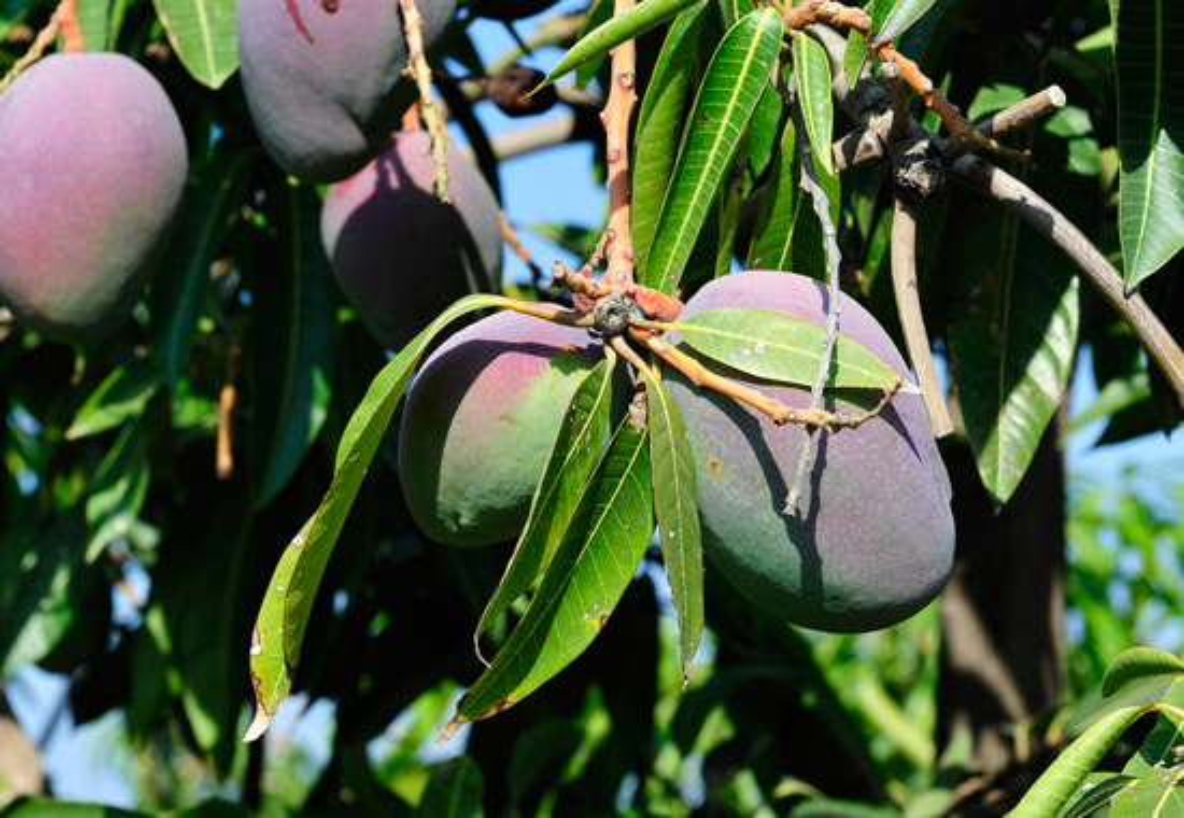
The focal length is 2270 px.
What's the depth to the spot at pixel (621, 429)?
About 76.2 cm

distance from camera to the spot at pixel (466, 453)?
About 78.8 cm

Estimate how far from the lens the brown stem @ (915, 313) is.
About 75.5 cm

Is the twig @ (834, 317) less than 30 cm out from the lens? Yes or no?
No

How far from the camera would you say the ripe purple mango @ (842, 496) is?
About 73.2 cm

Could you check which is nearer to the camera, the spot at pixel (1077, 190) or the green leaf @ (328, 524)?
The green leaf @ (328, 524)

